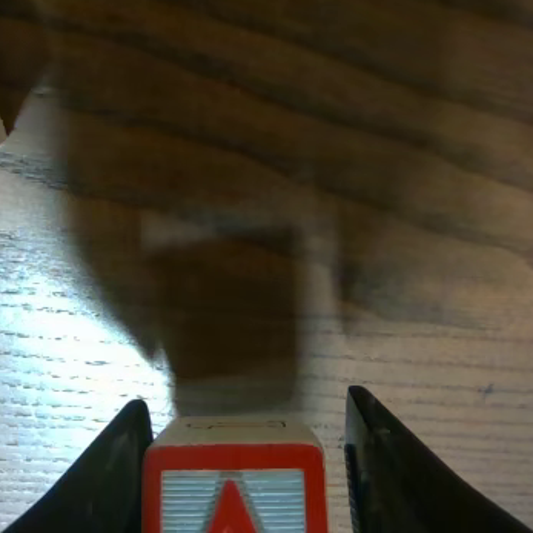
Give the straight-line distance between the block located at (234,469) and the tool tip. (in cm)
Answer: About 1.9cm.
